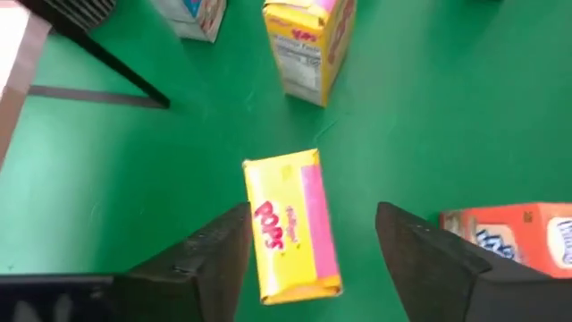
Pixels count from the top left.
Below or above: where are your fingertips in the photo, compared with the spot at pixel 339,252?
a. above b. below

a

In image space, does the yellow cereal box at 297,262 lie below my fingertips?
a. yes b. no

a

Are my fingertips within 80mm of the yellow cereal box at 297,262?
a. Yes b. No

a

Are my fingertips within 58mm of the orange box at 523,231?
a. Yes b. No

b

